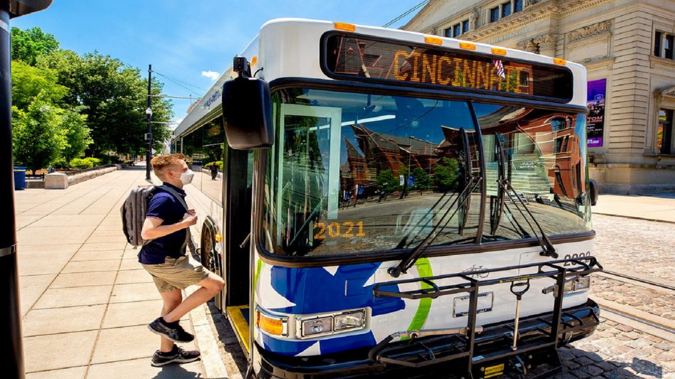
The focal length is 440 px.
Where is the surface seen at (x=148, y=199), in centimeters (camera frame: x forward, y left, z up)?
(394, 164, -8)

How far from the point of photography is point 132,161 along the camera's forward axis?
228 feet

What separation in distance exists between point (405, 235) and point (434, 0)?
151 feet

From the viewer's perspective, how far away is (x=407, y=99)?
120 inches

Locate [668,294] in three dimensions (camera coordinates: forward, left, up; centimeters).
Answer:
(604, -470, -149)

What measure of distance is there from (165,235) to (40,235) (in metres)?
7.93

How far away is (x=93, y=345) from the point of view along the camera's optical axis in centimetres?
442

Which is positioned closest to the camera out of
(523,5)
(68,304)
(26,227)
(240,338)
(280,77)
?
(280,77)

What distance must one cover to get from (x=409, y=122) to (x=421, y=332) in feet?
4.73

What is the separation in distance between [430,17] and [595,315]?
4643 cm

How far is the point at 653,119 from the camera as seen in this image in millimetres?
27051

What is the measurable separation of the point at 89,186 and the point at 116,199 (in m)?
7.12

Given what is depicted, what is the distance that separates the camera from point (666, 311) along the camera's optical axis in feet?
17.6

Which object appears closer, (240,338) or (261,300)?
(261,300)

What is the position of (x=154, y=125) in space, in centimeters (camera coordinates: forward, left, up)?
(5474, 2215, 782)

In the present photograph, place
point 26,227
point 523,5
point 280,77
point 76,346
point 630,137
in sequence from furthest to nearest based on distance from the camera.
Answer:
1. point 523,5
2. point 630,137
3. point 26,227
4. point 76,346
5. point 280,77

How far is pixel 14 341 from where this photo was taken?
1620 millimetres

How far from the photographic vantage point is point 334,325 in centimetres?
282

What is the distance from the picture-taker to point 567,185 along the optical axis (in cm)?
376

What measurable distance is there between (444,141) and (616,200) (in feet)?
76.3

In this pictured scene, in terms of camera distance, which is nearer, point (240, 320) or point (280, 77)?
point (280, 77)

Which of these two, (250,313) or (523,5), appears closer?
(250,313)

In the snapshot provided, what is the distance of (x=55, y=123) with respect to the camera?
23.8 meters
